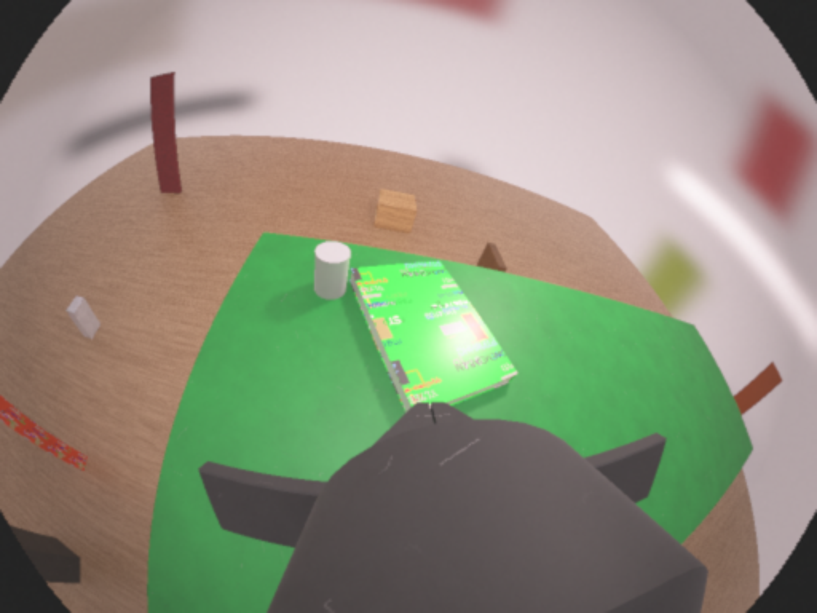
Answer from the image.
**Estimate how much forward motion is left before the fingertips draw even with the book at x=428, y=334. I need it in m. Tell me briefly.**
Roughly 0.210 m ahead of the tips.

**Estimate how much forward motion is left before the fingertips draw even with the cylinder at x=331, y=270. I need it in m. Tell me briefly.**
Roughly 0.206 m ahead of the tips.

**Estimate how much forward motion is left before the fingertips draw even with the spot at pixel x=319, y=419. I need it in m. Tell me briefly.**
Roughly 0.127 m ahead of the tips.

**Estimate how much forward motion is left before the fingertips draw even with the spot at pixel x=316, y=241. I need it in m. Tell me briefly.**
Roughly 0.323 m ahead of the tips.

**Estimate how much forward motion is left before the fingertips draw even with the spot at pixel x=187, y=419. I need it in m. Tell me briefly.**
Roughly 0.079 m ahead of the tips.

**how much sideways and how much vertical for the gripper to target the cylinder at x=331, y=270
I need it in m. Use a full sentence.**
0.102 m to the left and 0.091 m up should do it.

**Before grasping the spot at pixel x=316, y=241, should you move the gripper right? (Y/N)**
N

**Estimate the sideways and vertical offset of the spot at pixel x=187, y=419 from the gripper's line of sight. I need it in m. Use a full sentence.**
0.231 m to the left and 0.063 m down should do it.

